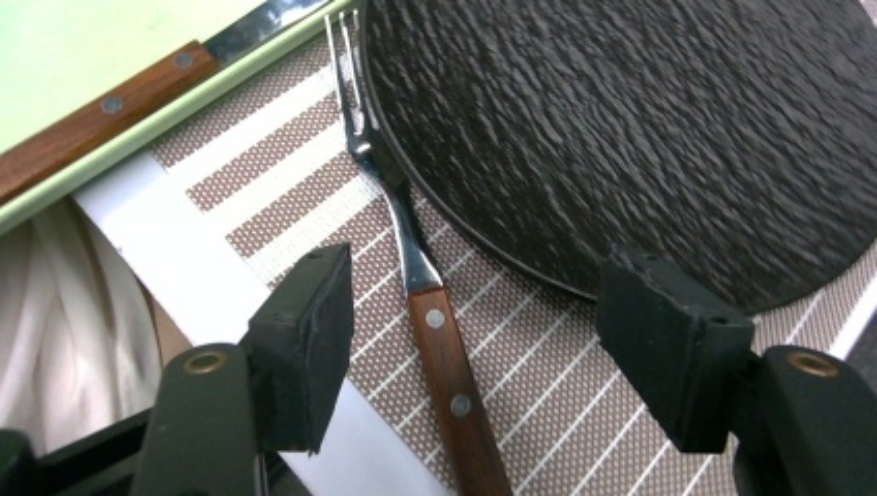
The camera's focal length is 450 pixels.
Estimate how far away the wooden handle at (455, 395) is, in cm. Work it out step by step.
Physical size ≈ 1.3 cm
Opposite edges: (433, 402), (476, 389)
Size in pixels = √((476 − 433)² + (402 − 389)²) = 45 px
Distance from the camera = focal length × physical size / size in pixels = 450 × 1.3 / 45 = 13.0 cm
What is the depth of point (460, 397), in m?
0.13
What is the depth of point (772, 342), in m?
0.16
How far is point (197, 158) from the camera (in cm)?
15.8
